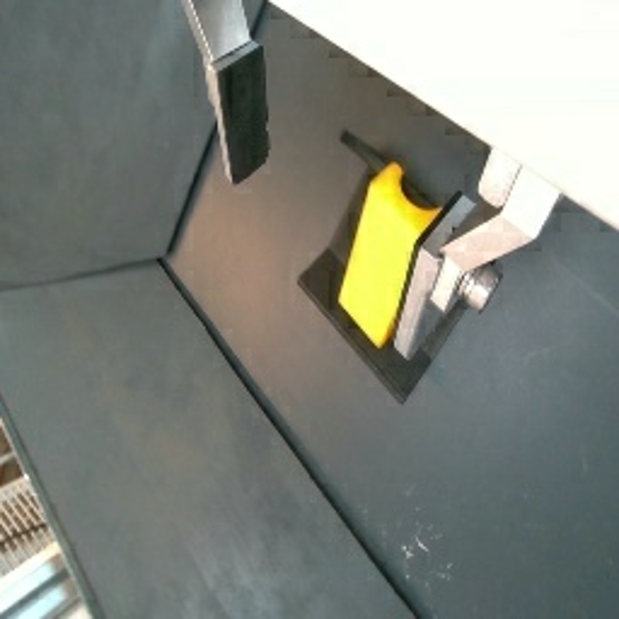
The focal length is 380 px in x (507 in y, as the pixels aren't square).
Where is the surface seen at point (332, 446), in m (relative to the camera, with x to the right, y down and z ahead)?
(0.030, 0.102, 0.373)

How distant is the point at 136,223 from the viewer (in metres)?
0.436

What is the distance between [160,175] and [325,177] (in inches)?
7.50

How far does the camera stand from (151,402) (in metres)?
0.402

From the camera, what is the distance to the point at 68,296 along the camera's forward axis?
0.449 m

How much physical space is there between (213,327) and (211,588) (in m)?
0.201

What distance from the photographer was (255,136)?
0.153 meters

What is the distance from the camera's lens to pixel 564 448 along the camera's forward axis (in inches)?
10.89

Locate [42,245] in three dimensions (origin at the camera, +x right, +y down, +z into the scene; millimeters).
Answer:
(-303, -56, 435)

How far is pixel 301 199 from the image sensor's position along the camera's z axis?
368 millimetres

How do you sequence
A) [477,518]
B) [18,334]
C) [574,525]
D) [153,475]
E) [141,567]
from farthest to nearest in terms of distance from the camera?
[18,334] → [153,475] → [141,567] → [477,518] → [574,525]

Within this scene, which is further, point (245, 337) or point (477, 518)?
point (245, 337)

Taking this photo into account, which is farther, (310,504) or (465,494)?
(310,504)

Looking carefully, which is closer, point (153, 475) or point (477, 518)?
point (477, 518)

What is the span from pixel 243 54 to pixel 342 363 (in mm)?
258

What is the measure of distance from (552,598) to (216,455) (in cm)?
30.1

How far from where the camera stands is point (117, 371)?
41.5 centimetres

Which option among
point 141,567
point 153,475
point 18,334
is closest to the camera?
point 141,567

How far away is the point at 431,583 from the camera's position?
33.5cm

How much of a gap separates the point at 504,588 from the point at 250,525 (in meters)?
0.222

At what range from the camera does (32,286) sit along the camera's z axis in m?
0.454

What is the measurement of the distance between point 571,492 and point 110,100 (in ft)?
1.597

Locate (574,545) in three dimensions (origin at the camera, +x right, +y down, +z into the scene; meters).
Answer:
(0.203, 0.132, 0.279)
